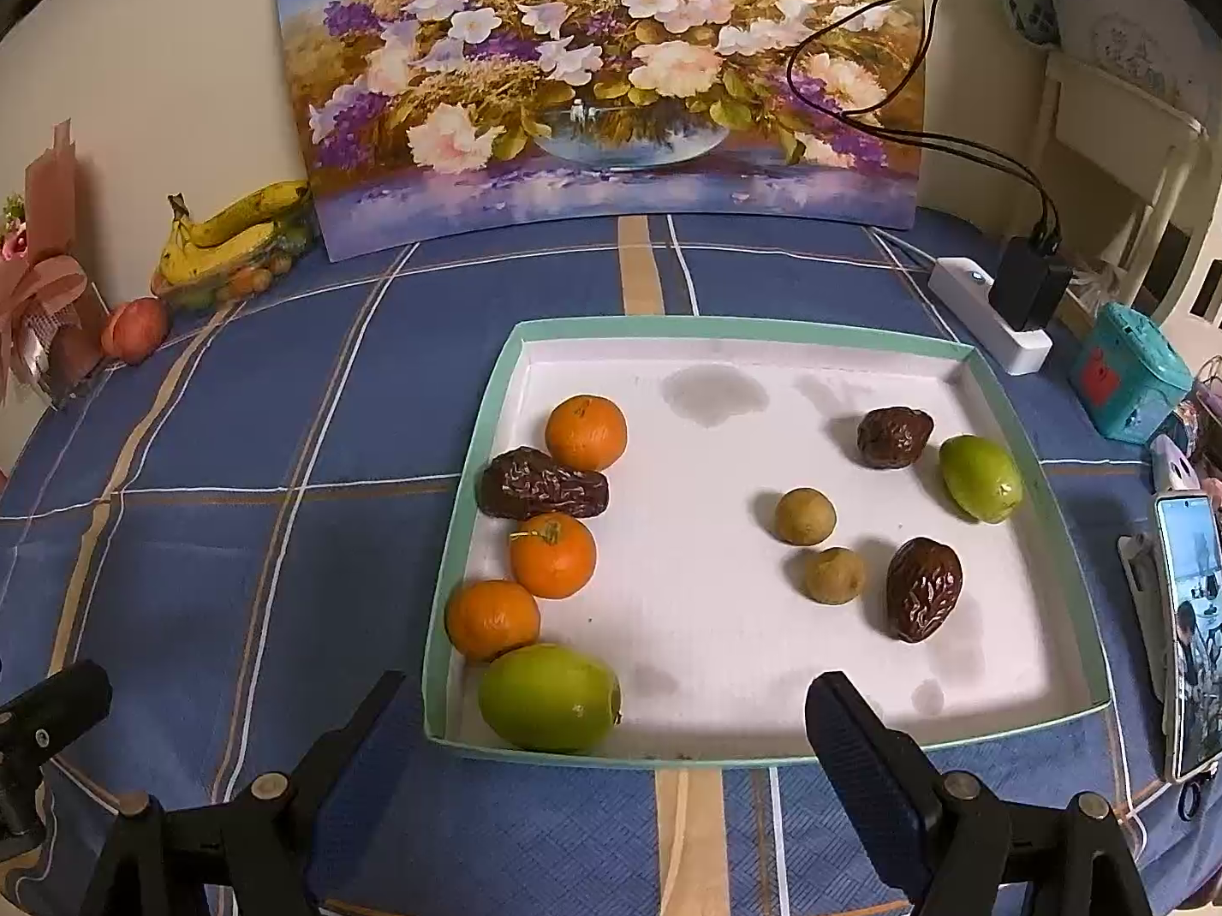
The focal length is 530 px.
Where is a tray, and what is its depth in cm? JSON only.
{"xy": [739, 411], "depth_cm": 27.2}
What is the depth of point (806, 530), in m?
0.213
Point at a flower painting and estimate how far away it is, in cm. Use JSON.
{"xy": [653, 94], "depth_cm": 32.5}
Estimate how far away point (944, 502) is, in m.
0.234
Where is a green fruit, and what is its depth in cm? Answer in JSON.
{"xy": [544, 697], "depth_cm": 16.7}
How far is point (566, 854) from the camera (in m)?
0.166
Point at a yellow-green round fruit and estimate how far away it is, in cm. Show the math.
Position in the image: (806, 520)
Edge pixels: (805, 488), (805, 545)
Size in the image = 545 - 488 = 57 px
True size: about 2.5 cm
Distance = focal length * true size / size in the image = 530 * 2.5 / 57 = 23.2 cm
